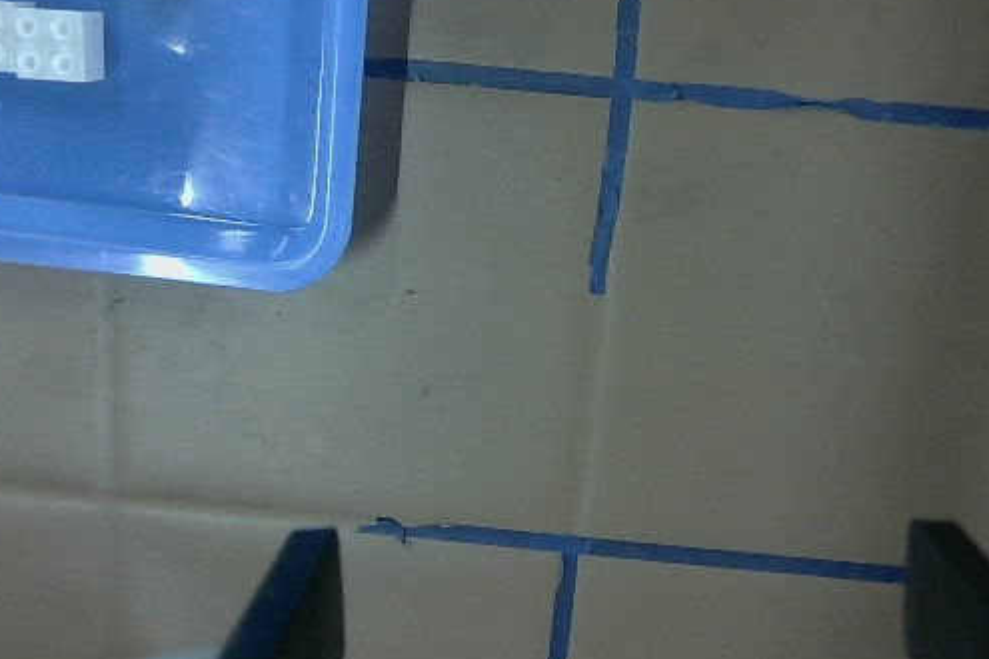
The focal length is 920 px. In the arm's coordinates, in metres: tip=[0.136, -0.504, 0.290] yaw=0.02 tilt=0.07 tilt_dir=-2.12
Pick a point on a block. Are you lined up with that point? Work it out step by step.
Block: pixel (58, 44)
Spot straight below the gripper: (598, 240)
Gap right in the picture ≈ -0.242 m
Gap up in the picture ≈ 0.097 m
Picture right, in the arm's axes = (cos(yaw), sin(yaw)) = (cos(0.02), sin(0.02)) = (1.000, 0.020)
Picture up, in the arm's axes = (-sin(yaw), cos(yaw)) = (-0.020, 1.000)
Move = gap right × picture right + gap up × picture up = -0.242 × (1.000, 0.020) + 0.097 × (-0.020, 1.000) = (-0.244, 0.092) m
Goal = tip + move = (0.136, -0.504) + (-0.244, 0.092) = (-0.108, -0.412) m
Length of the move = √((-0.244)² + 0.092²) = 0.261 m
Lined up (within 0.02 m)? 0.261 ≥ 0.02, so no
